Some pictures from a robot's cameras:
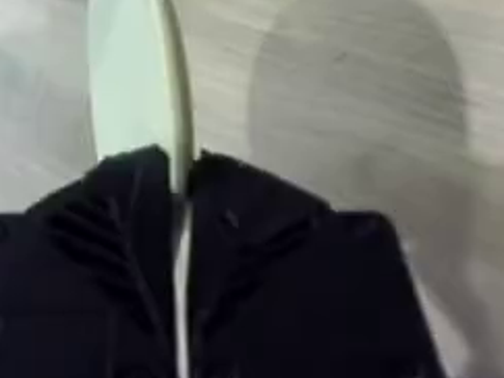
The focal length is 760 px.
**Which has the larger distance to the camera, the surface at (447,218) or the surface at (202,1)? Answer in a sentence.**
That's the surface at (202,1).

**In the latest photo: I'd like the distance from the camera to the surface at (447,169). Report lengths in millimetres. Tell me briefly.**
Depth: 311 millimeters.

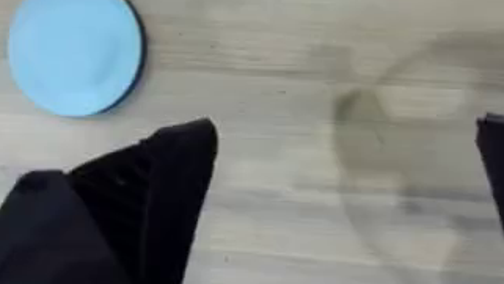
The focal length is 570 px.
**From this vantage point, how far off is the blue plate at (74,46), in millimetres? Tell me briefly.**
Approximately 499 millimeters.

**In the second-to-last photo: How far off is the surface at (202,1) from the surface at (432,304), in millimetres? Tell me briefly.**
Just about 177 millimeters.

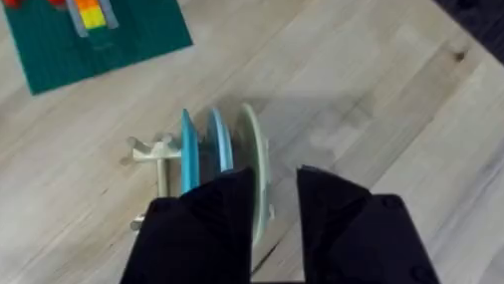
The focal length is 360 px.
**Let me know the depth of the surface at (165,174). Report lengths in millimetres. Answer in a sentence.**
It's roughly 353 millimeters from the lens.

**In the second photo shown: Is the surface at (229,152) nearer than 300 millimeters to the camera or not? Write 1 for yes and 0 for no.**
0

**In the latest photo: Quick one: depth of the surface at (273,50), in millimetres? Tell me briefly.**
Roughly 385 millimeters.

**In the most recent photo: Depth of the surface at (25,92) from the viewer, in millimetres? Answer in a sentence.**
The depth is 364 millimeters.

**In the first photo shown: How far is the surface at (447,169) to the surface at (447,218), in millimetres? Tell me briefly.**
approx 20 millimeters

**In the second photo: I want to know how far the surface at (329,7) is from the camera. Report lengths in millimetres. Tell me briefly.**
Depth: 449 millimeters.

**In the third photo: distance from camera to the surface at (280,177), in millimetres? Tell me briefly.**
Looks like 363 millimeters.

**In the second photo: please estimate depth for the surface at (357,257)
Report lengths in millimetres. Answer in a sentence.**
Its depth is about 466 millimeters.

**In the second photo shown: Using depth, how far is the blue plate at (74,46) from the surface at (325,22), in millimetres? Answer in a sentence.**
The distance is about 209 millimeters.

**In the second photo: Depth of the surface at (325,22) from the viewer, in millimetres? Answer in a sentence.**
It's roughly 451 millimeters from the lens.

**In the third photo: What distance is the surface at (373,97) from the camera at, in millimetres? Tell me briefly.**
About 382 millimeters.

